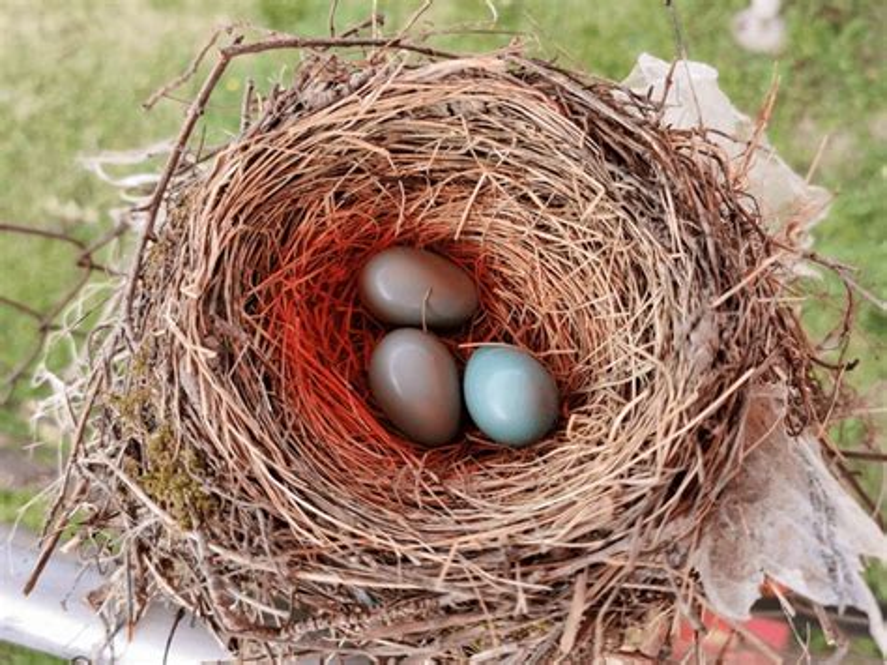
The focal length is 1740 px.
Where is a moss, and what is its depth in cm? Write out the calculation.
Position in the image: (176, 478)
Endpoints: (154, 433), (197, 521)
Size in pixels = √((197 − 154)² + (521 − 433)²) = 98 px
True size ≈ 2.0 cm
Distance from the camera = focal length × true size / size in pixels = 1740 × 2.0 / 98 = 35.5 cm
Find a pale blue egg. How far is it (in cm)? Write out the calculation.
Position in the image: (509, 396)
Endpoints: (478, 349), (541, 437)
Size in pixels = √((541 − 478)² + (437 − 349)²) = 108 px
True size ≈ 2.5 cm
Distance from the camera = focal length × true size / size in pixels = 1740 × 2.5 / 108 = 40.3 cm
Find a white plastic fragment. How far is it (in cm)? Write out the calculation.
Position in the image: (732, 139)
Endpoints: (640, 55), (816, 221)
Size in pixels = √((816 − 640)² + (221 − 55)²) = 242 px
True size ≈ 5.9 cm
Distance from the camera = focal length × true size / size in pixels = 1740 × 5.9 / 242 = 42.4 cm
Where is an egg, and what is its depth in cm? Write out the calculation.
Position in the image: (416, 289)
Endpoints: (358, 278), (476, 302)
Size in pixels = √((476 − 358)² + (302 − 278)²) = 120 px
True size ≈ 2.9 cm
Distance from the camera = focal length × true size / size in pixels = 1740 × 2.9 / 120 = 42.0 cm
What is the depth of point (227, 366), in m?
0.38
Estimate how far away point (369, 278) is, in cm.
42.2
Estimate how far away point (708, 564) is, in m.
0.36
